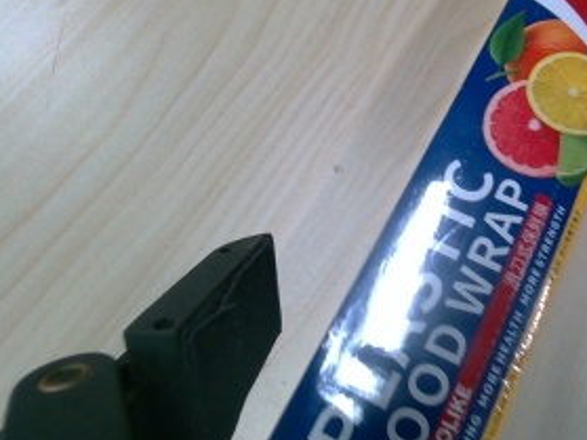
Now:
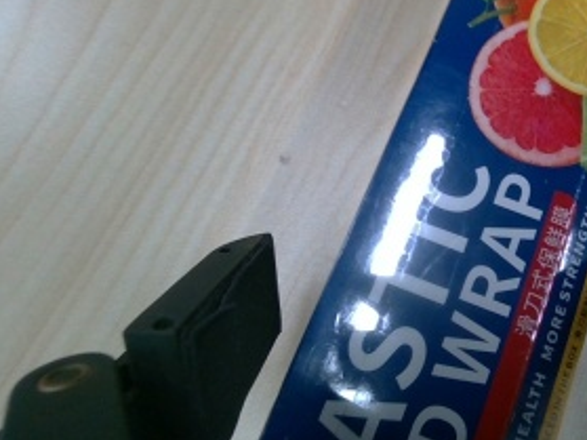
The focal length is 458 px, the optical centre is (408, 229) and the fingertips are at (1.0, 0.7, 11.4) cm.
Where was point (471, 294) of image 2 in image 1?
[475, 255]
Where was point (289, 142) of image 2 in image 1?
[341, 156]
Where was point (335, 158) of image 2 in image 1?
[376, 172]
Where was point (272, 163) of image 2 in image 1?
[327, 171]
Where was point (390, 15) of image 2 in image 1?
[426, 69]
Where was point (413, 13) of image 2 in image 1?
[444, 69]
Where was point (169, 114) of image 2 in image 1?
[253, 128]
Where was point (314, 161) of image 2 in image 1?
[359, 172]
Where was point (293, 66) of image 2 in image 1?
[350, 100]
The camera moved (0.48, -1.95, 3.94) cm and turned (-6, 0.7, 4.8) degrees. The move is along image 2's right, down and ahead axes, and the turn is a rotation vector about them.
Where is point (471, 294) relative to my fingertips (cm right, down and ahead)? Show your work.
In image 1: (475, 255)
Lens distortion: small
With the camera's turn undone = (475, 255) rotated by (6, -0.7, -4.8) degrees = (469, 202)
Shift in y = 202 - 294 = -92 px
Pixels from centre = 202 - 229 = -27 px
Depth = (focal length * move down - pixels from centre * move ahead) / shift = (458 * (-1.95) - (-27) * 3.94) / (-92) = (-893.1 - (-106.38)) / (-92) = -786.72 / (-92) = 8.6 cm
Right of the camera = (x - centre x) * depth / focal length = (471 - 408) * 8.6 / 458 = 1.2 cm
Down from the camera = (y - centre y) * depth / focal length = (294 - 229) * 8.6 / 458 = 1.2 cm
From the fingertips = (right, down, depth) - fingertips = (1.2, 1.2, 8.6) - (1.0, 0.7, 11.4) = (0.2, 0.5, -2.8) cm
Between the fingers? maybe
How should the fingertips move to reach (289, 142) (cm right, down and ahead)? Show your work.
In image 1: (341, 156)
Lens distortion: small
With the camera's turn undone = (341, 156) rotated by (6, -0.7, -4.8) degrees = (326, 112)
Shift in x = 326 - 289 = 37 px
Pixels from centre = 326 - 408 = -82 px
Depth = (focal length * move right - pixels from centre * move ahead) / shift = (458 * 0.48 - (-82) * 3.94) / 37 = (219.84 - (-323.08)) / 37 = 542.92 / 37 = 14.7 cm
Right of the camera = (x - centre x) * depth / focal length = (289 - 408) * 14.7 / 458 = -3.8 cm
Down from the camera = (y - centre y) * depth / focal length = (142 - 229) * 14.7 / 458 = -2.8 cm
From the fingertips = (right, down, depth) - fingertips = (-3.8, -2.8, 14.7) - (1.0, 0.7, 11.4) = (-4.8, -3.5, 3.3) cm
Between the fingers? no
